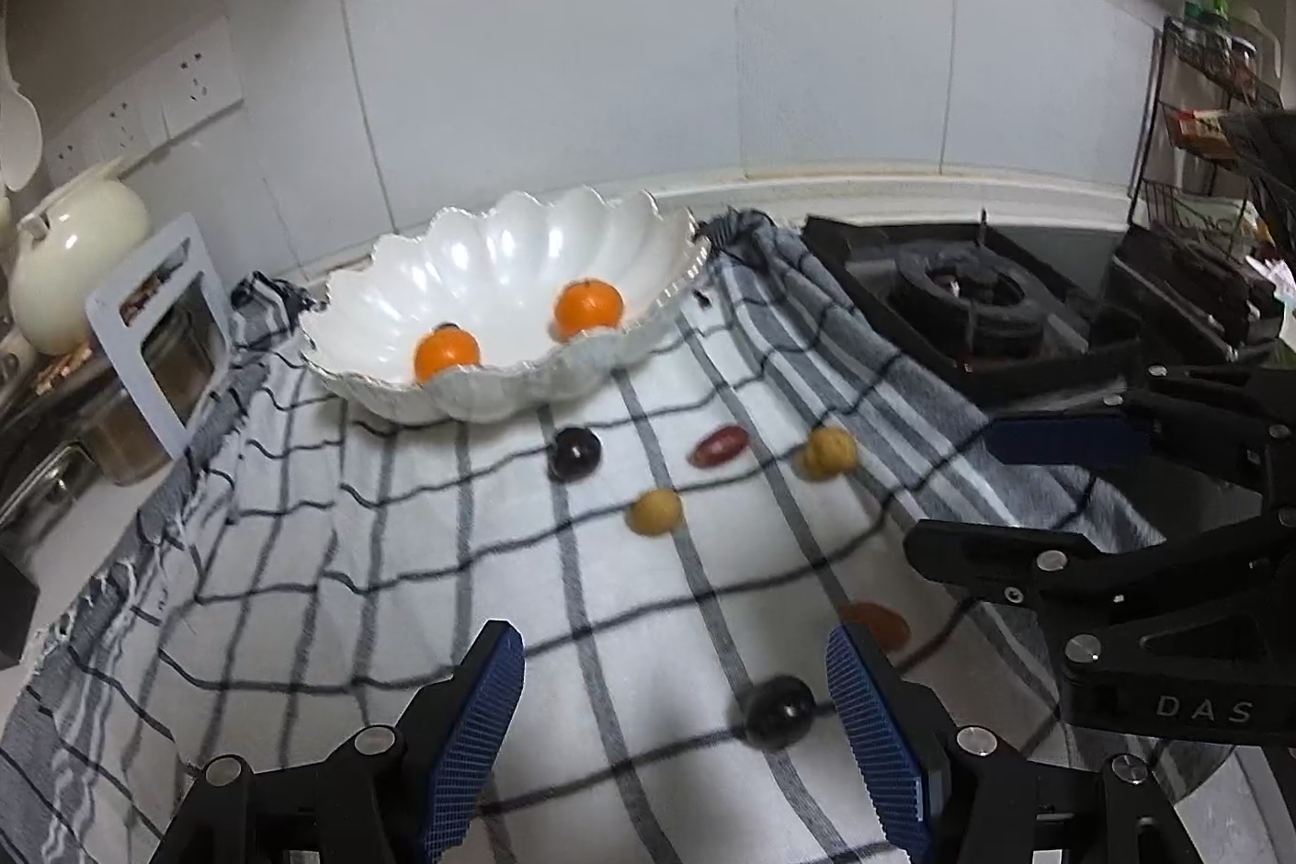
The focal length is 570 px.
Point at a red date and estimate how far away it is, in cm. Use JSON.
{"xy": [720, 445], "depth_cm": 29.0}
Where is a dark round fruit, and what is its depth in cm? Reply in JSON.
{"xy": [575, 454], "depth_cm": 28.3}
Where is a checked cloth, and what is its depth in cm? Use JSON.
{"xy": [360, 595], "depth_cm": 24.5}
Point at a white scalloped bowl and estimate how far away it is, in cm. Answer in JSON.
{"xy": [496, 247], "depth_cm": 44.2}
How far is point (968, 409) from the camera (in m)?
0.260
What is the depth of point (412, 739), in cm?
7.6
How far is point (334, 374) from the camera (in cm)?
27.5
